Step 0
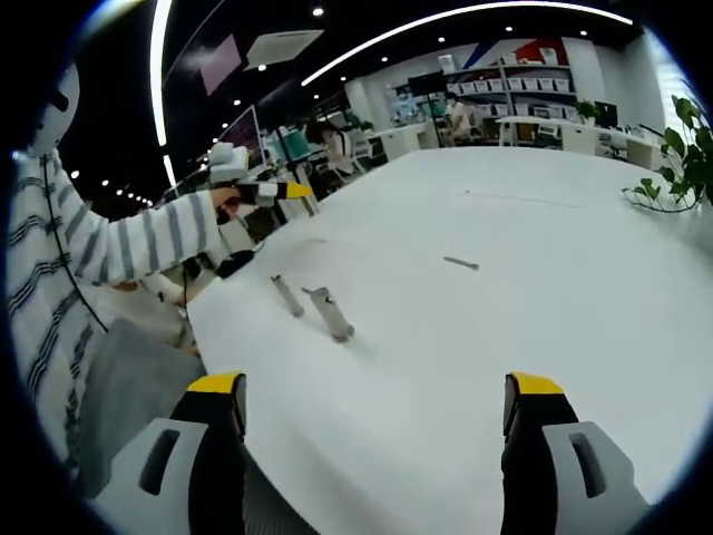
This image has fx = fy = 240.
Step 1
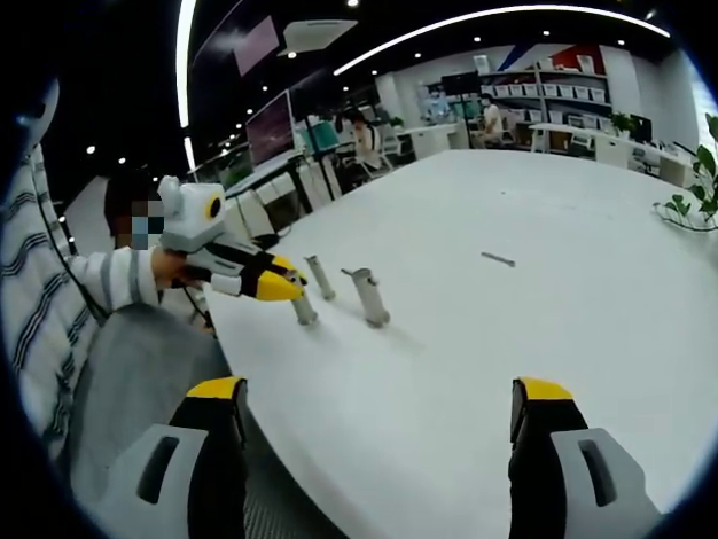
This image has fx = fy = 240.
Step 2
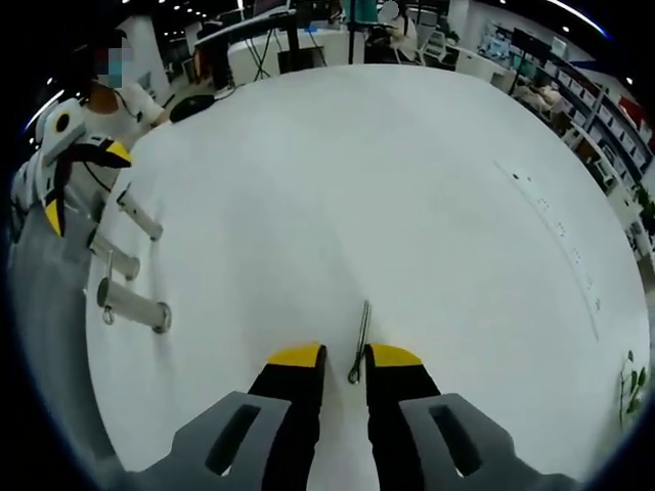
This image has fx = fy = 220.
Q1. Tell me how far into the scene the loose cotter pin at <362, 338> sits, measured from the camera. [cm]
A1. 12.6

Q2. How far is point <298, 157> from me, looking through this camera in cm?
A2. 20.9

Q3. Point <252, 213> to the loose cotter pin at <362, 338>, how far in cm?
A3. 13.3

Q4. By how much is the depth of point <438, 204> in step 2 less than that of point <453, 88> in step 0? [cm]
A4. 351.2

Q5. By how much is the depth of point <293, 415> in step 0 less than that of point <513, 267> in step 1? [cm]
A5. 6.9

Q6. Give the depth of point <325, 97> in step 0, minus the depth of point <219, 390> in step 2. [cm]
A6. 463.9

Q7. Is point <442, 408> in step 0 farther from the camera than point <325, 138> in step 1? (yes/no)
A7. No

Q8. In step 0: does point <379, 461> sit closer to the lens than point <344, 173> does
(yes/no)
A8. Yes

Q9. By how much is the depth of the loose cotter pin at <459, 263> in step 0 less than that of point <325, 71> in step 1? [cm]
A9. 117.0

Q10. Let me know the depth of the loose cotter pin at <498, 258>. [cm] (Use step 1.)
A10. 28.5

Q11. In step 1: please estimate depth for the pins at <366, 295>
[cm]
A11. 23.6

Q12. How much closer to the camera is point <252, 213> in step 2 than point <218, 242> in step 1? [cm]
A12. 8.1

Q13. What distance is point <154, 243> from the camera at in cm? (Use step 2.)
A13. 16.1

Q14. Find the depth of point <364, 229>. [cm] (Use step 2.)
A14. 16.5

